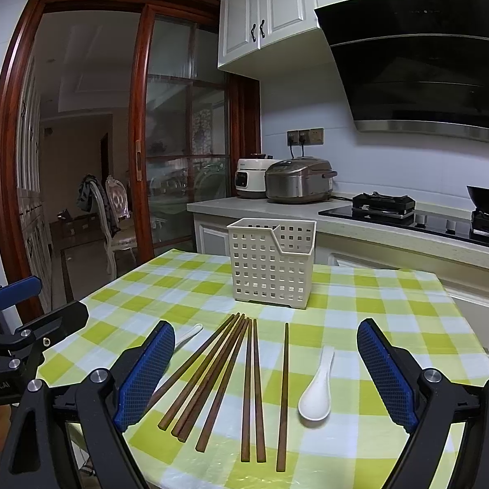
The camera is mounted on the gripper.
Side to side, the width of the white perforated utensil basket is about 0.148 m.
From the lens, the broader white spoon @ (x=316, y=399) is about 0.245 m away.
